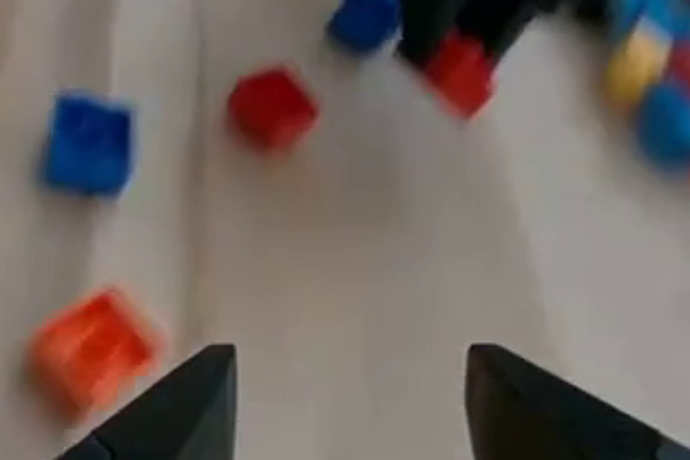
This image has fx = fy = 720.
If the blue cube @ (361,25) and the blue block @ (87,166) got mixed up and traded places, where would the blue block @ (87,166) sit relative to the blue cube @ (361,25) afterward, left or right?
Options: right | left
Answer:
right
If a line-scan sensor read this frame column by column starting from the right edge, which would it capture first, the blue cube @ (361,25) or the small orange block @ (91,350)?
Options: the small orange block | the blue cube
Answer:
the blue cube
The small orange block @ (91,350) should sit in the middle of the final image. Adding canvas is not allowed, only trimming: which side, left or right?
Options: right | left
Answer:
right
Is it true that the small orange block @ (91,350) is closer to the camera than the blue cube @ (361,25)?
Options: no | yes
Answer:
yes
